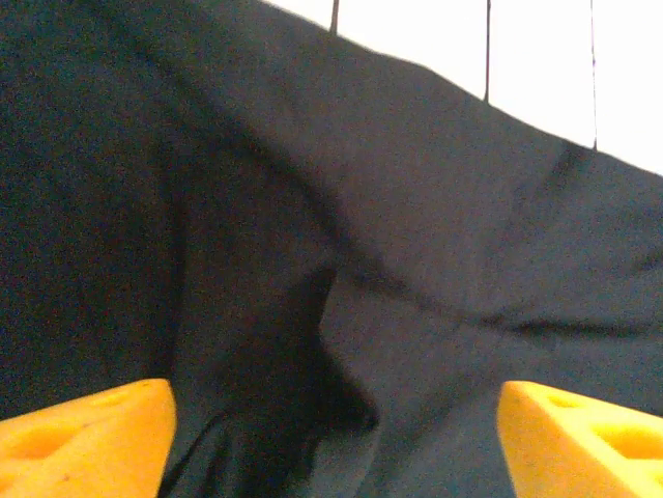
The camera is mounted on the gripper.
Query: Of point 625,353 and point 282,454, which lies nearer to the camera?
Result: point 282,454
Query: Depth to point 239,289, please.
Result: 158 mm
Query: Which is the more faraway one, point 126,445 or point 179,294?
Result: point 179,294
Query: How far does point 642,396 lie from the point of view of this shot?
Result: 253 mm
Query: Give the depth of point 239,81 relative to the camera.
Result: 172 mm
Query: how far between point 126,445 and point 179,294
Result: 79 mm
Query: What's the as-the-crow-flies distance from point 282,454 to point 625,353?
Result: 226 mm
